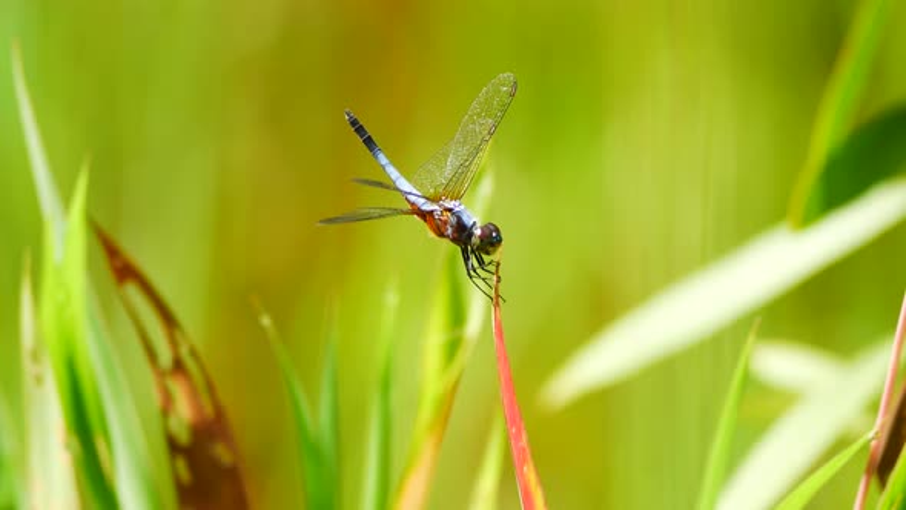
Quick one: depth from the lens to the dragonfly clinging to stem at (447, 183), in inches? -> 9.5 inches, roughly.
